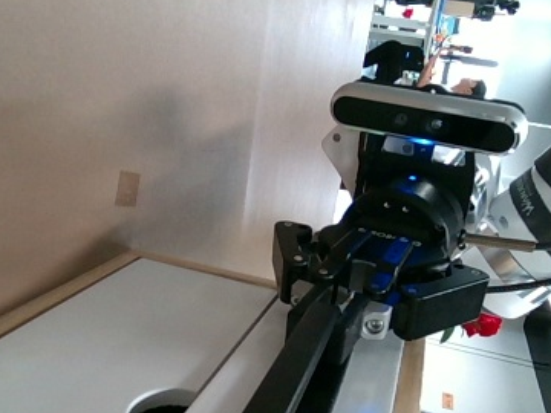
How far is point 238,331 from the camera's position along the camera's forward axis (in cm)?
31.7

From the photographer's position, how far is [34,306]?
0.310m

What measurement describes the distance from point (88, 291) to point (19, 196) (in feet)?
0.248

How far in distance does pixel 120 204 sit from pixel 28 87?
0.124 m

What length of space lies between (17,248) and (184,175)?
8.36 inches

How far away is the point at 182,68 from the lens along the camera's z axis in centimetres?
45.7

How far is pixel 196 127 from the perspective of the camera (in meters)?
0.505

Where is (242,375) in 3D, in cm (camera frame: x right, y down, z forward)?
(-1.5, 7.8, 26.6)

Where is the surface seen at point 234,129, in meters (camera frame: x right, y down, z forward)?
(-0.041, -0.076, 0.602)

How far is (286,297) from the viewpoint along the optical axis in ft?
1.122

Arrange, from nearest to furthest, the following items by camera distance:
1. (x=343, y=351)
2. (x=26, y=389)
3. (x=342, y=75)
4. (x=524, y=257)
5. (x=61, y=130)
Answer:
(x=26, y=389) < (x=343, y=351) < (x=61, y=130) < (x=524, y=257) < (x=342, y=75)

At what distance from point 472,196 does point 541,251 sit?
110 millimetres

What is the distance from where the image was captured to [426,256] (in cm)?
32.0

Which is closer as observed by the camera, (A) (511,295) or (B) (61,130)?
(B) (61,130)

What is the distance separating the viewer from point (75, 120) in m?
0.330

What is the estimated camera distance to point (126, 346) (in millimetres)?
286

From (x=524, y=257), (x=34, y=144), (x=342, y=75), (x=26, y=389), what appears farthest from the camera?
(x=342, y=75)

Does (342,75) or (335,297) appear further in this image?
(342,75)

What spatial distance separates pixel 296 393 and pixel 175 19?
314mm

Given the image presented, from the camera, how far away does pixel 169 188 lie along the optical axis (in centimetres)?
47.0

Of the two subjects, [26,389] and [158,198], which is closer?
[26,389]

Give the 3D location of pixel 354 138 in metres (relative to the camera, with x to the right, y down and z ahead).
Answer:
(0.046, -0.039, 0.356)

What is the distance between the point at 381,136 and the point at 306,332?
14.8 centimetres
